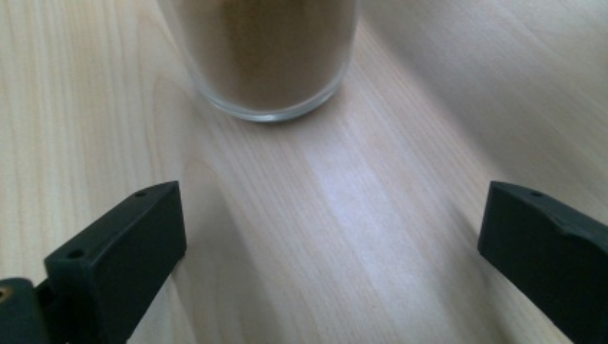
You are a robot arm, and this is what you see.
Prompt: Given 8 centimeters, is the spot at x=288, y=69 nearer the camera than that? Answer yes or no.
Response: no

Prompt: Assess if the spot at x=257, y=116 is at a larger distance from the camera than the spot at x=590, y=55. Answer yes or no.
Response: no

Prompt: How far away from the viewer does the spot at x=462, y=39 sit?
Response: 17.9 centimeters

Prompt: In this picture, how far from the camera is the spot at x=567, y=40?
Response: 17.9 centimeters

Prompt: Now find how far the spot at x=590, y=55 is from the spot at x=168, y=111.
Response: 23.2 centimeters

Prompt: How far back from the lens is the spot at x=372, y=30?
Response: 18.0 centimeters

Prompt: How far do you reckon the spot at x=372, y=30 is from the spot at x=567, y=40?
Response: 11.3 centimeters

Prompt: What's the camera depth reading for the spot at x=168, y=111?
Response: 15.4 centimeters

